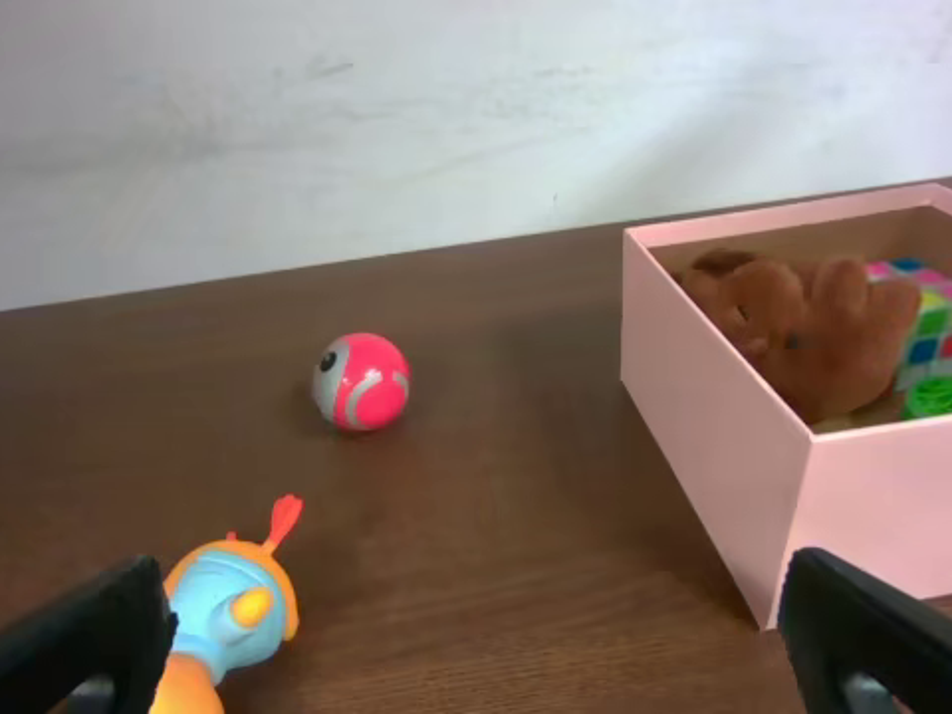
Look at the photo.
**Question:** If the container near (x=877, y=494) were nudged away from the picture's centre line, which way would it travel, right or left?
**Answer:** right

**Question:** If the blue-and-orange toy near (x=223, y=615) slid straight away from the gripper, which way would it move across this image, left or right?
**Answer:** left

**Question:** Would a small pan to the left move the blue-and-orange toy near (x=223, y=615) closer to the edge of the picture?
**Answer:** no

